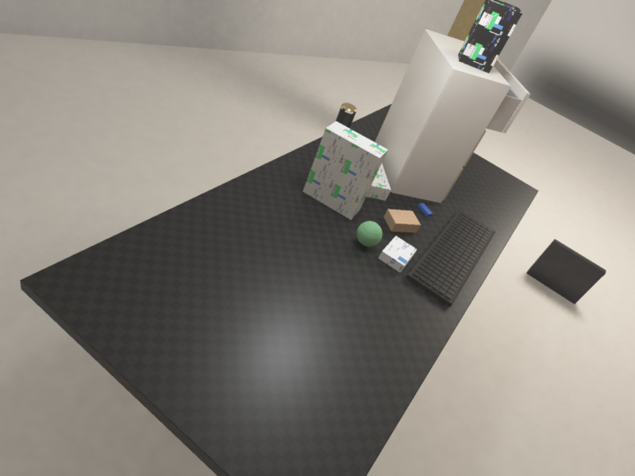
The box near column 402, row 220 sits 1.35 m from the camera.
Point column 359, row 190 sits 1.27 m from the camera.
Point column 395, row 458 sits 1.64 m from the camera.
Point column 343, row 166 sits 1.26 m from the camera.
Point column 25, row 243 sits 1.82 m from the camera.
